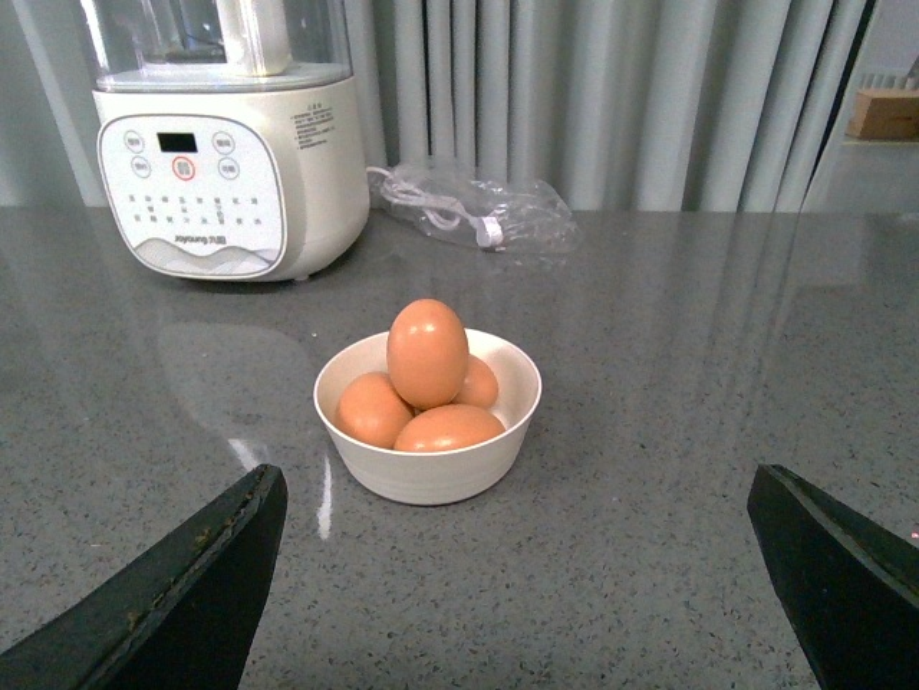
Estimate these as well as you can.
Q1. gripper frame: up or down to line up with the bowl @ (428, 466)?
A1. Down.

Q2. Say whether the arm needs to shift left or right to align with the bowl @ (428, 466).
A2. Left.

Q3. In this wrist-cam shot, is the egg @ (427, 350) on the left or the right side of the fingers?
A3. Left.

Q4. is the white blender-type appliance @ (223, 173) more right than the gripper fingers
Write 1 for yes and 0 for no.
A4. 0

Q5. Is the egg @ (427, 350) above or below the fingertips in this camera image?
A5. Above.

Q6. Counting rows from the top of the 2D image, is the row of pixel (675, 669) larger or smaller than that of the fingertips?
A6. Larger.

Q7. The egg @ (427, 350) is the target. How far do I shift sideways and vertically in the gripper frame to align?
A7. 1.0 inches to the left and 2.9 inches down.

